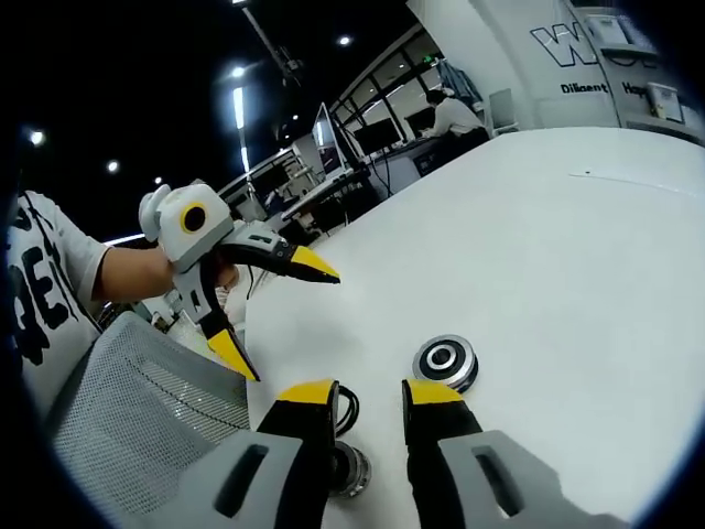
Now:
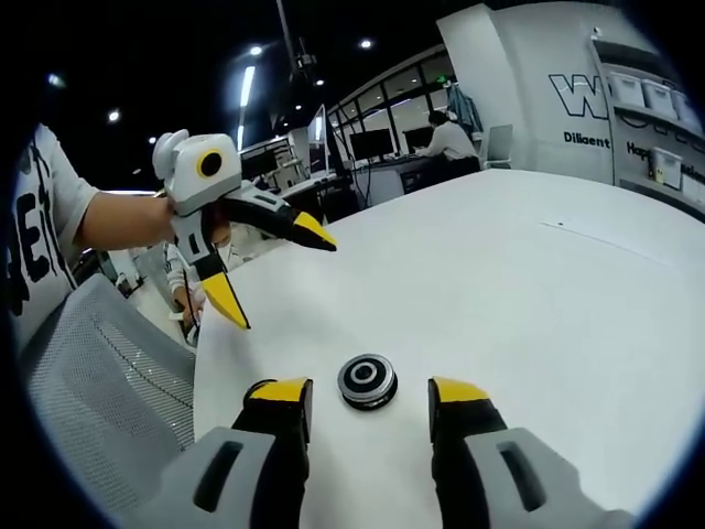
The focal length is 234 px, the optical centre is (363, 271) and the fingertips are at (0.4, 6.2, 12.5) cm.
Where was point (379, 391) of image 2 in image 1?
[460, 376]
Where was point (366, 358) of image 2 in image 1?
[441, 340]
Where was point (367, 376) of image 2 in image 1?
[445, 360]
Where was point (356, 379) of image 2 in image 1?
[433, 365]
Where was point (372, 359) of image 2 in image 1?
[449, 341]
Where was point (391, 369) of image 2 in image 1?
[471, 351]
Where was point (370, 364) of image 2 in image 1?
[447, 346]
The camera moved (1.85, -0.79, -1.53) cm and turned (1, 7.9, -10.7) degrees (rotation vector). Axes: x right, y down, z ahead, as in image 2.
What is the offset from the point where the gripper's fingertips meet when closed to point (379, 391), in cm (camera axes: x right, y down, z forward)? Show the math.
Same point in image 1: (460, 376)
Lens distortion: too large to triangulate
Depth: about 14.3 cm
Right of the camera: about 1.1 cm
Down from the camera: about 8.1 cm
From the fingertips = (right, down, depth) - fingertips = (1.1, 8.1, 14.3) - (0.4, 6.2, 12.5) = (0.7, 1.9, 1.8) cm
Would closing now pinch that exact spot? no
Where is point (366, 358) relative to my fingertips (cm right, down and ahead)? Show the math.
Same point in image 1: (441, 340)
Lens distortion: too large to triangulate
Depth: about 16.9 cm
Right of the camera: about 0.2 cm
Down from the camera: about 6.6 cm
From the fingertips = (right, down, depth) - fingertips = (0.2, 6.6, 16.9) - (0.4, 6.2, 12.5) = (-0.2, 0.4, 4.4) cm
Would closing now pinch that exact spot? no
